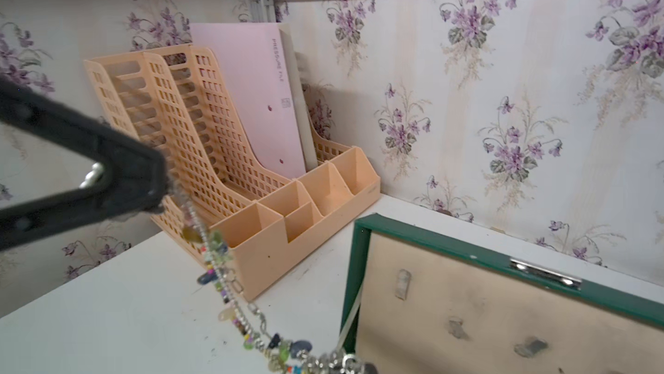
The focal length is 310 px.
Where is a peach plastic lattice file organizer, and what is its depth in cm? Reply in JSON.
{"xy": [160, 91], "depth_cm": 52.3}
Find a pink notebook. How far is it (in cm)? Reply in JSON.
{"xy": [247, 45], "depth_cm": 45.5}
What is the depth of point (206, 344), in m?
0.38
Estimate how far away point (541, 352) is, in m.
0.18
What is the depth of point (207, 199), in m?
0.58
